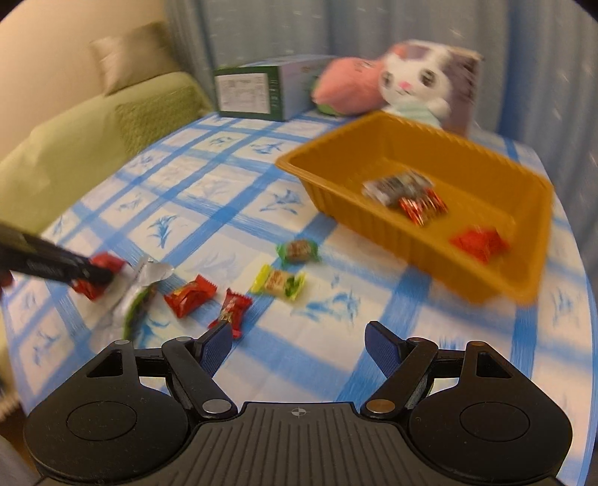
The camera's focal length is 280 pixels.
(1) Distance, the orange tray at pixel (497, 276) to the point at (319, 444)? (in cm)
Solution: 17.9 cm
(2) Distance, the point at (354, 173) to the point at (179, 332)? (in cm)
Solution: 28.3 cm
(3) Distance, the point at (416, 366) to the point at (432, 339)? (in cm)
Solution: 15.0 cm
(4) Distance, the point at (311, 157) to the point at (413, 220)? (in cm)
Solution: 13.3 cm
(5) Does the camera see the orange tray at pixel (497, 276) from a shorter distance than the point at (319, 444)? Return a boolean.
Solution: False
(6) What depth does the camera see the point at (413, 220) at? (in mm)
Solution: 285 mm from the camera.
